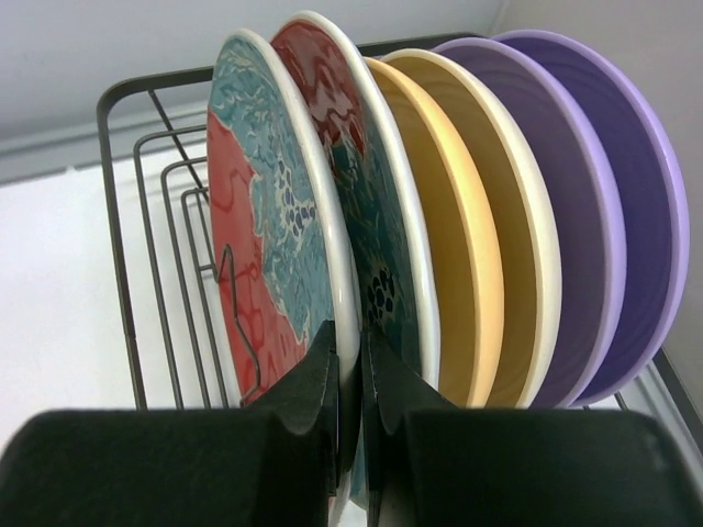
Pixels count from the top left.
less depth (the surface at <43, 283> vs the plates at <467, 231>): The plates at <467, 231>
the plates at <467, 231> to the surface at <18, 228> dist: 32.7 cm
depth to the surface at <620, 108>: 15.4 cm
the surface at <514, 23> or the surface at <18, 228> farther away: The surface at <514, 23>
the surface at <539, 53> / the surface at <103, 63> distance: 31.8 cm
the surface at <514, 23> distance from the surface at <151, 445>: 50.2 cm
